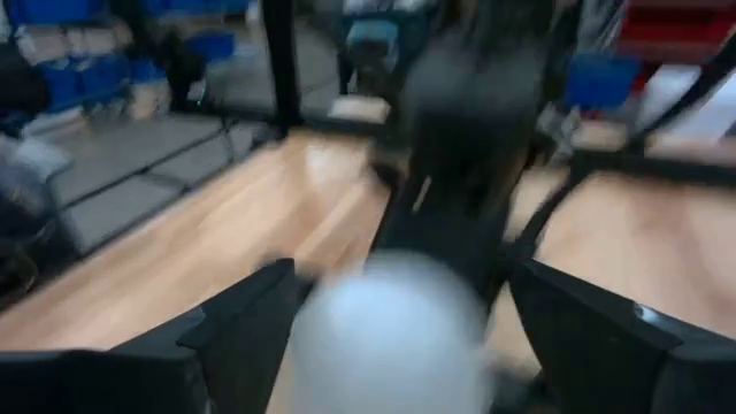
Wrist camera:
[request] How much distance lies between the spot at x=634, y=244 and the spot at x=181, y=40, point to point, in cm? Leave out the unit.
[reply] 71.7
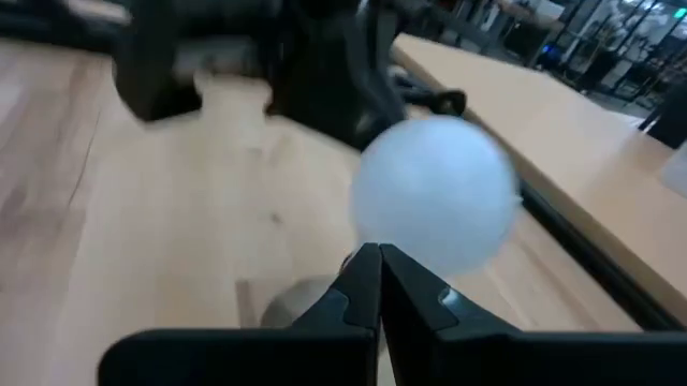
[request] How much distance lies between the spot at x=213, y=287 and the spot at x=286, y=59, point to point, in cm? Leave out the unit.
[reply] 14.3
